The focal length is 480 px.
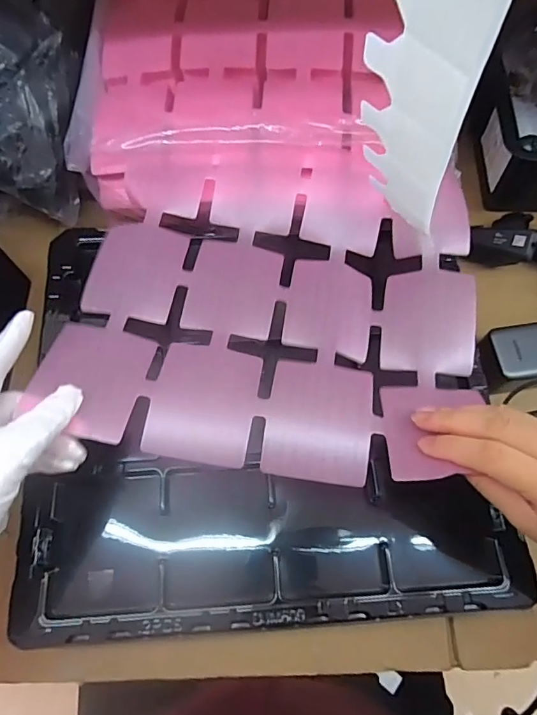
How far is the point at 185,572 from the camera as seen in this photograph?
0.354 meters

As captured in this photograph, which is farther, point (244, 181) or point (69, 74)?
point (69, 74)

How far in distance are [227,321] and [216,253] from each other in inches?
2.75

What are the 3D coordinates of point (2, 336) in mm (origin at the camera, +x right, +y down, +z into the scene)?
(-174, -14, 315)

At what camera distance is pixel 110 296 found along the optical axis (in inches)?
15.11

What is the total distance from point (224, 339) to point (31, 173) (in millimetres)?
293

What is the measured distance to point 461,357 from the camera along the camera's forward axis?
0.376 meters

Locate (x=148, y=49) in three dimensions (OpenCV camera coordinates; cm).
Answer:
(-11.7, -30.1, 46.9)

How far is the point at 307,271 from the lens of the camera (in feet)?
1.343

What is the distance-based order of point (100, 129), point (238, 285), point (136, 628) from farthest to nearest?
point (100, 129) > point (238, 285) > point (136, 628)

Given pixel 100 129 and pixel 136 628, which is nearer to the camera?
pixel 136 628

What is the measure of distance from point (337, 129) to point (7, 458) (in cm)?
36.9

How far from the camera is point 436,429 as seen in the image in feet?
1.025

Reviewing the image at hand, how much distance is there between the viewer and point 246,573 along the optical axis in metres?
0.358

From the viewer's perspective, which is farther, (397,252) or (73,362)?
(397,252)

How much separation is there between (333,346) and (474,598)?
203 mm

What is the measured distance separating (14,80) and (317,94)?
28.5cm

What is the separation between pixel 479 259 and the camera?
1.735 feet

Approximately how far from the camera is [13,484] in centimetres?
27.5

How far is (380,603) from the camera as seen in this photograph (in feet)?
1.106

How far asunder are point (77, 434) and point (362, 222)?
0.293 m

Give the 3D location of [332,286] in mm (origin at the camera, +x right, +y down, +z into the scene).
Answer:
(54, -60, 404)

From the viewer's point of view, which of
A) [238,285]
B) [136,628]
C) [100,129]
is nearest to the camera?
[136,628]
